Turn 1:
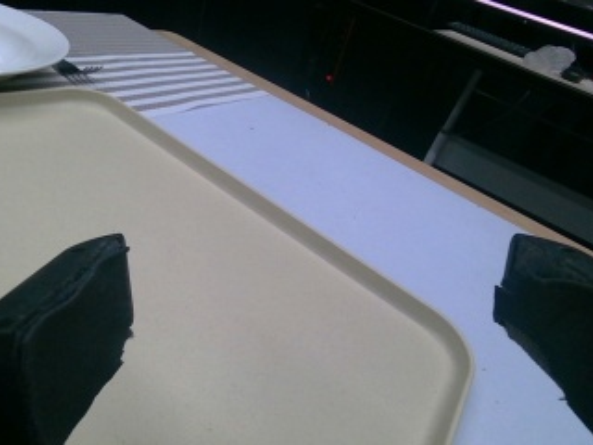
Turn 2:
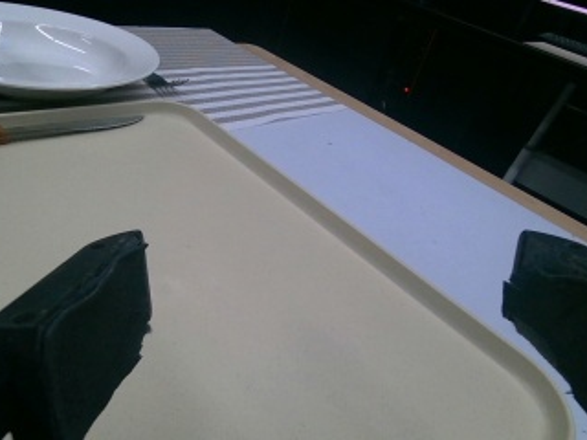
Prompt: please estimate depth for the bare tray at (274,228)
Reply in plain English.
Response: From the lens, the bare tray at (274,228) is about 27.4 cm away.

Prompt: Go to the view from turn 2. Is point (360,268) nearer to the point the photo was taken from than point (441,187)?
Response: Yes

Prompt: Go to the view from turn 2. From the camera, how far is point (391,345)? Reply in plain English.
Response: Measured from the camera, point (391,345) is 21.9 cm away.

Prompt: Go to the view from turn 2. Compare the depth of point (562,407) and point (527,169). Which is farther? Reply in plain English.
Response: Of the two, point (562,407) and point (527,169), the farther is point (527,169).

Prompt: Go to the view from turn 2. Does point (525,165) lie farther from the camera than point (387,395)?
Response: Yes

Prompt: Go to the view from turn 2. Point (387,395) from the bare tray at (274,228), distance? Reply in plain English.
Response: The distance of point (387,395) from the bare tray at (274,228) is about 12.8 cm.

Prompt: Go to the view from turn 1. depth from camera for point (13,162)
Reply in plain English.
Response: Point (13,162) sits 25.8 cm from the camera.

